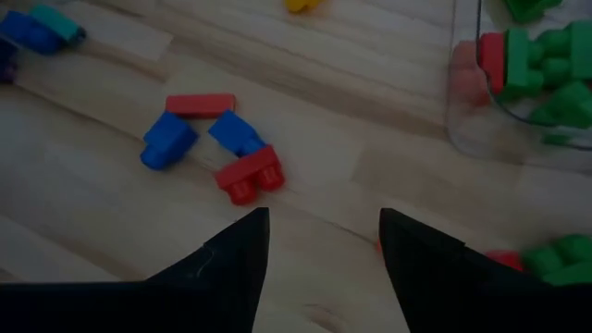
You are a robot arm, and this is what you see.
**Which is further into the scene, the red bar @ (200, 104) or the spot at (426, 236)?**
The red bar @ (200, 104).

**Which is further into the scene, the spot at (31, 186) or the red two-stud brick @ (247, 174)?**
The spot at (31, 186).

**What's the distance to the spot at (328, 232) from the camera position (cm)? Round it.**
30 centimeters.

**Estimate, in the real 3D scene, the distance from the red two-stud brick @ (247, 174) to the red bar @ (200, 104). Report lengths in cm. Round it.**
10 centimeters.

**How far is the spot at (355, 233) to the spot at (426, 236) (cm)? Round it.**
22 centimeters.

**Is the camera more than 10 centimeters away from the spot at (355, 233)?**
Yes.

**From this vantage point, how far off is the spot at (322, 316) (cm)? Round it.**
28 centimeters.

**So how far away from us is the spot at (573, 206) in this picture (cm)? Round it.**
28 centimeters.

